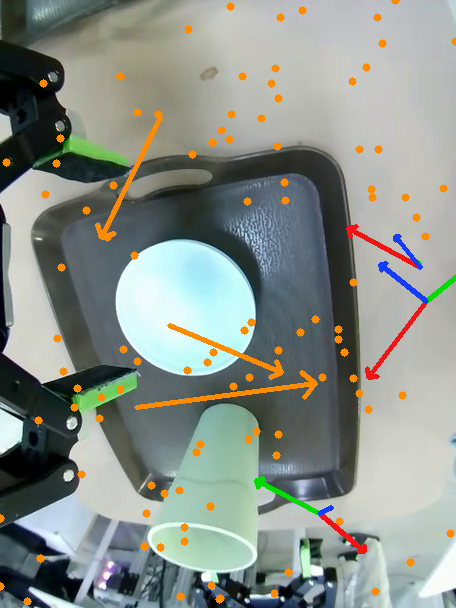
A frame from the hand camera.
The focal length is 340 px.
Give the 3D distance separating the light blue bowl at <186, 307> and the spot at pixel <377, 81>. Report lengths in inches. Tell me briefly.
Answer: Estimated: 9.8 inches.
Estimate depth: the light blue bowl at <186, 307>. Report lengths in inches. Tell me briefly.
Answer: Close to 10.4 inches.
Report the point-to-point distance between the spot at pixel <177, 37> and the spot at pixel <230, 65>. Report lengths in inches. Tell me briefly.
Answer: 2.2 inches
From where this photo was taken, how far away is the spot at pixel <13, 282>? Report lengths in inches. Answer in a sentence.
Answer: The depth is 13.9 inches.
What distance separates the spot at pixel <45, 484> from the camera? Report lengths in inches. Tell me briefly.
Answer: 3.3 inches or so.
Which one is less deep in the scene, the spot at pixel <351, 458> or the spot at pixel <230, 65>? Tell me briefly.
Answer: The spot at pixel <230, 65>, by the look of it.
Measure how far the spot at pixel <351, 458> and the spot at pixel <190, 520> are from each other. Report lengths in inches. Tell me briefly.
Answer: Close to 8.5 inches.
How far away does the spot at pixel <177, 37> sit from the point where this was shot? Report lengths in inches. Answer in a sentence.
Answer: I'd say 9.3 inches.
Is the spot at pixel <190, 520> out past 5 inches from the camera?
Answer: Yep.
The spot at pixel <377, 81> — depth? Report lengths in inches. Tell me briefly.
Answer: Around 8.9 inches.
